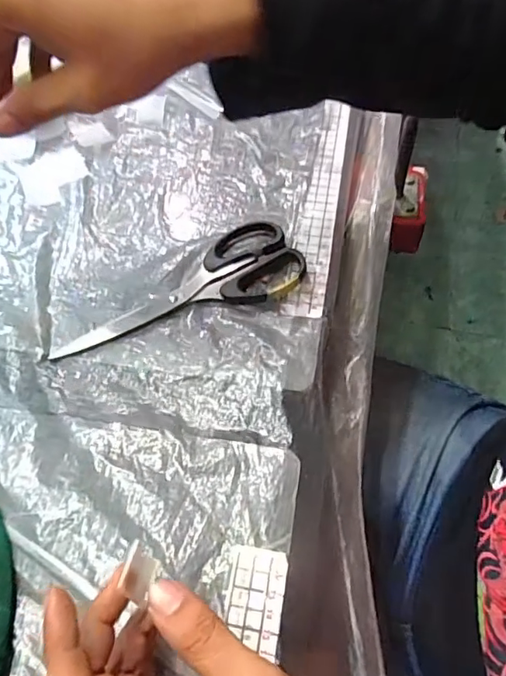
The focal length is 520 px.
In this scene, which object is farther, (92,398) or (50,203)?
(50,203)

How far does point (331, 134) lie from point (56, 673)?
46.5cm

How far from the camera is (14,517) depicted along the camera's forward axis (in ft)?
1.077

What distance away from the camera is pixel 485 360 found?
133.1cm

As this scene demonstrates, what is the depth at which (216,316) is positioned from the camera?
0.400 metres

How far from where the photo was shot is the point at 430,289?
4.780 ft

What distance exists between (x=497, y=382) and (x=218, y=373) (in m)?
1.122

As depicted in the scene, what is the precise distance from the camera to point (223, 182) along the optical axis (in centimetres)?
48.0

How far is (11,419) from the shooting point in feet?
1.203

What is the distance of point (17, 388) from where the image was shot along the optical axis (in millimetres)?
379

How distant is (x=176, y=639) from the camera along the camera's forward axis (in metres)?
0.226

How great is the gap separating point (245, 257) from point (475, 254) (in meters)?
1.262

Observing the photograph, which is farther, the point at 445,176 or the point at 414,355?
the point at 445,176

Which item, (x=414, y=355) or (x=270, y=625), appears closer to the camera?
(x=270, y=625)

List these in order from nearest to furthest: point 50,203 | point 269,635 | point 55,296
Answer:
point 269,635 → point 55,296 → point 50,203

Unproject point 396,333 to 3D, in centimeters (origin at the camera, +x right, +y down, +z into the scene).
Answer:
(38.1, -1.1, 138.6)

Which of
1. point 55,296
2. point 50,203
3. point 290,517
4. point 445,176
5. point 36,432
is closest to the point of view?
point 290,517

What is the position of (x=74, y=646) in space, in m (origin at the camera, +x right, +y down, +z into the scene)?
(-0.073, 0.126, 0.212)

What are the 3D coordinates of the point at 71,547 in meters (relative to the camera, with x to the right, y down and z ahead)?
(-0.111, 0.128, 0.319)

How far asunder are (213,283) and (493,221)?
59.16 inches

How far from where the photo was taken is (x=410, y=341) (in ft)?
4.513

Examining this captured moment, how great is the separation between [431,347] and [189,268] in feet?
3.530

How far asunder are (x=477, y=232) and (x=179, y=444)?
1586mm
